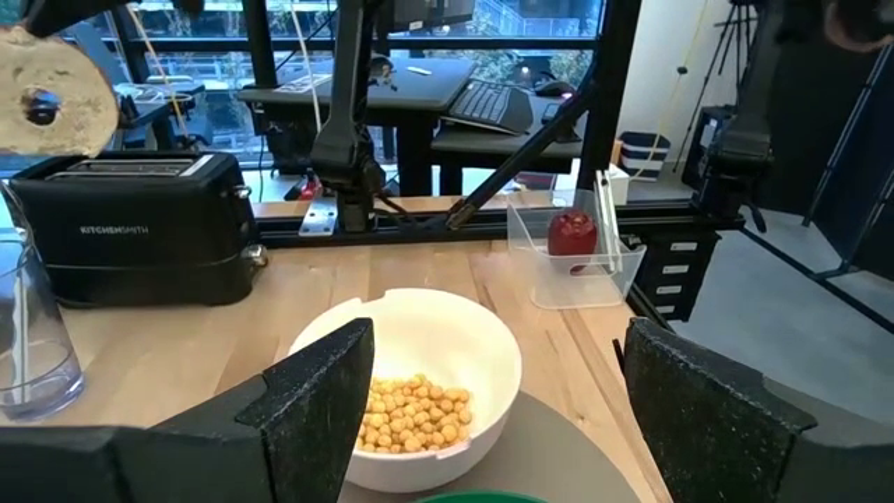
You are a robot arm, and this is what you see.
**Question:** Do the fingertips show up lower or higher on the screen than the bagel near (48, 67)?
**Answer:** Lower.

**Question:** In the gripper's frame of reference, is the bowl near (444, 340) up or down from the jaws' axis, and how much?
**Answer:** Down 16.5 centimeters.

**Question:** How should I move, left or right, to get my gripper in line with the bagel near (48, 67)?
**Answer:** Left.

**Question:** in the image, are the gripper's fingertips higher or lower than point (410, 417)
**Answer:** Higher.

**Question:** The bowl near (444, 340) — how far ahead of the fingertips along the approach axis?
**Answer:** 27.8 centimeters.

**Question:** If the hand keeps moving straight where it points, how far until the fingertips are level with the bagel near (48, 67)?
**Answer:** 28.0 centimeters.

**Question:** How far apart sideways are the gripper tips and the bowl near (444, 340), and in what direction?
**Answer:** Left 1.7 centimeters.

